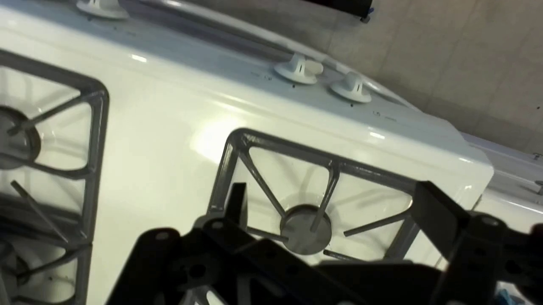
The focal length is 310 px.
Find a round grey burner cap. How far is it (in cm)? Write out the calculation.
Pixel: (308, 242)
Edges: (280, 229), (331, 229)
Span in the image = 331 - 280 = 51 px
Physical span ≈ 6.6 cm
Distance = focal length × physical span / span in the image = 310 × 6.6 / 51 = 40.1 cm
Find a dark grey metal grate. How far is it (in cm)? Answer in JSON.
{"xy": [246, 139], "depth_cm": 36.2}
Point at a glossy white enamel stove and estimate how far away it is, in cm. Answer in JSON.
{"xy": [193, 89], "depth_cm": 34.3}
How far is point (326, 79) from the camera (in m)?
0.422
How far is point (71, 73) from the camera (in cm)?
34.1
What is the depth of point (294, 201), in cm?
41.6
